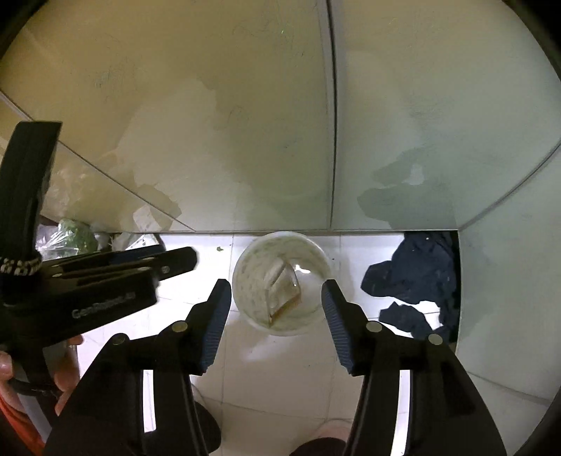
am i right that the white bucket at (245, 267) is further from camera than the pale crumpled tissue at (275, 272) No.
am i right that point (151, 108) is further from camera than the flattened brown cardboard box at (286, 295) No.
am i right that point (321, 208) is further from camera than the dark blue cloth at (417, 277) No.
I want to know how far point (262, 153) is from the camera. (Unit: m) Around 0.218 m.
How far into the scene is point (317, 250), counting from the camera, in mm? Around 362 mm.
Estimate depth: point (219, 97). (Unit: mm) Around 142 mm.
